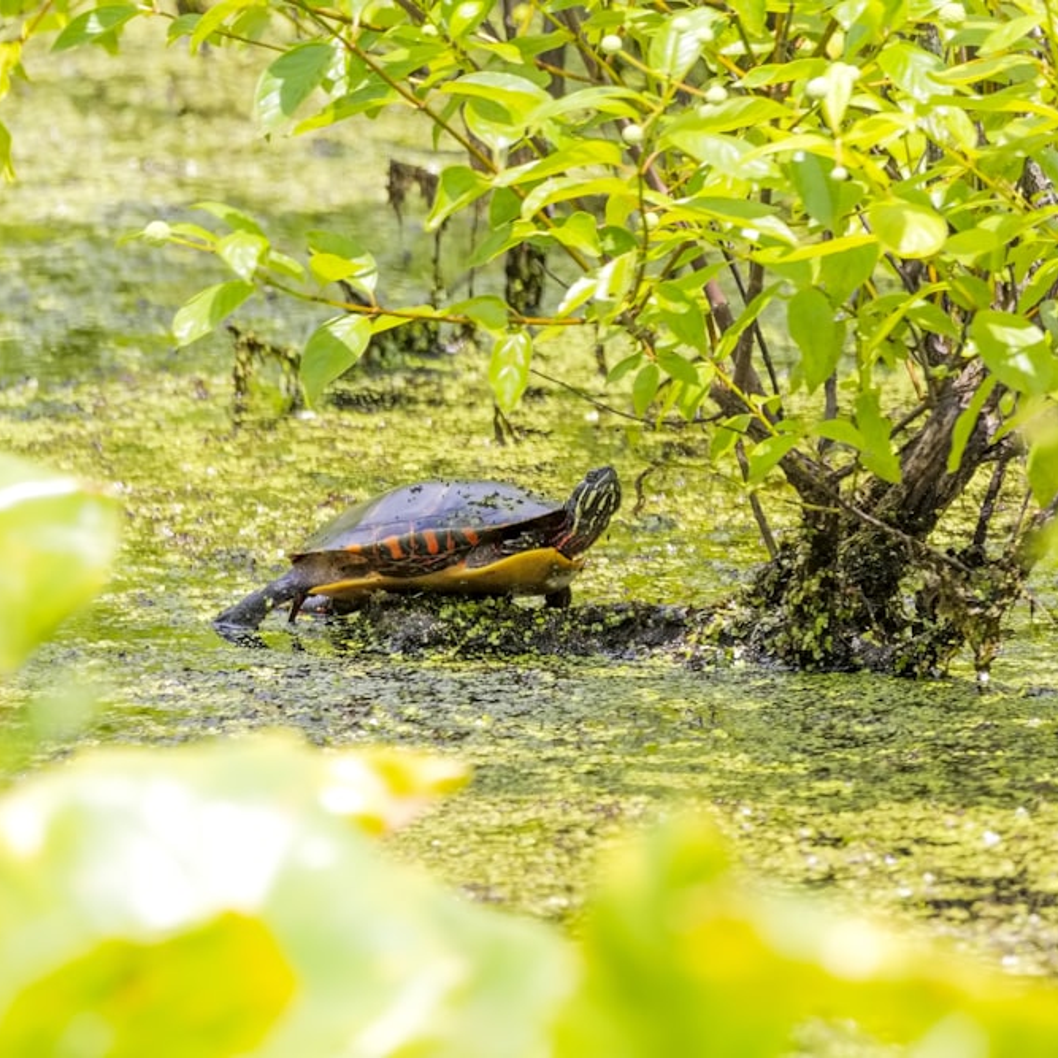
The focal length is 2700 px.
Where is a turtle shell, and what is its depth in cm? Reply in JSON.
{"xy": [432, 522], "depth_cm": 136.5}
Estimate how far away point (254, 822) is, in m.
0.548
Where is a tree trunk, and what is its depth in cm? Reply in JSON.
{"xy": [890, 560], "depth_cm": 123.9}
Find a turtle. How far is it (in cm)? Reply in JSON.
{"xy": [441, 546], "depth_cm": 135.8}
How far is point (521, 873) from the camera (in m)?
1.005
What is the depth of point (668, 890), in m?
0.539
